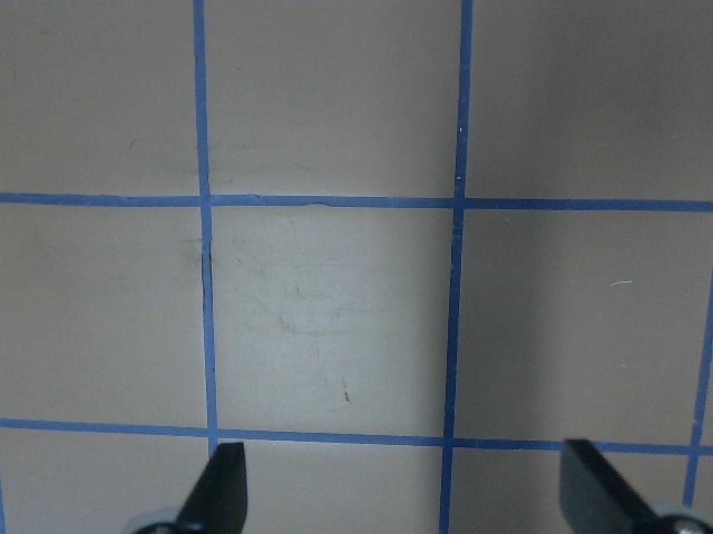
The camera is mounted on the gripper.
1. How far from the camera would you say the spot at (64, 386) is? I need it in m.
0.530 meters
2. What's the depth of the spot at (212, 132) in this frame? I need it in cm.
48.2 centimeters
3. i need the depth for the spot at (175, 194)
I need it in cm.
49.3 centimeters
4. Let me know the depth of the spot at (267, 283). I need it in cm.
50.1 centimeters
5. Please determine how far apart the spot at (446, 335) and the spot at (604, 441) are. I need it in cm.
18.9 centimeters
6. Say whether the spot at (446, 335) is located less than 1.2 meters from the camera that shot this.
yes
